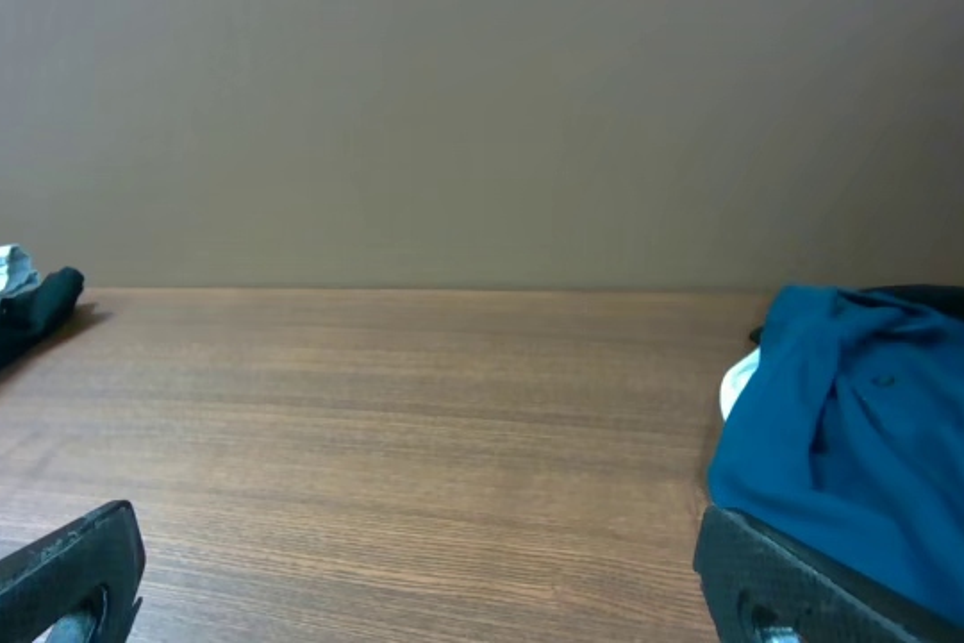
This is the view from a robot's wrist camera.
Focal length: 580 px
**Question:** How far does the deep-blue garment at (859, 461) sit to either side of the jaws?
**Answer:** 23.4 centimetres right.

**Question:** How much farther forward along the tool axis is the deep-blue garment than the fingertips?
**Answer:** Approx. 18.4 centimetres.

